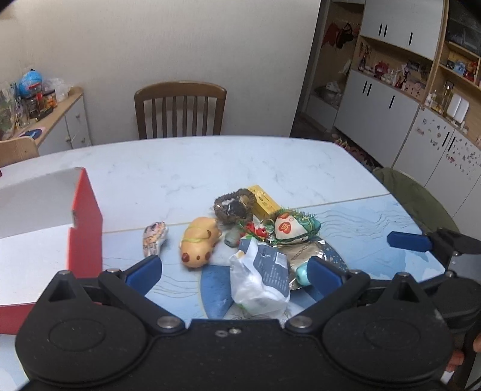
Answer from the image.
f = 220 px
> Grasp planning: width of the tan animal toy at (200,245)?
approx. 0.047 m
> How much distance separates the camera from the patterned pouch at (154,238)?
approx. 0.296 m
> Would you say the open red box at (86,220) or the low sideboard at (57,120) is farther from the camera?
the low sideboard
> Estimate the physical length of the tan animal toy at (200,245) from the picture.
approx. 0.076 m
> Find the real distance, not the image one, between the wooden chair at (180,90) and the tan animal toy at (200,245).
approx. 0.915 m
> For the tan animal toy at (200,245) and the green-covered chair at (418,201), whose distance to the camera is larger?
the green-covered chair
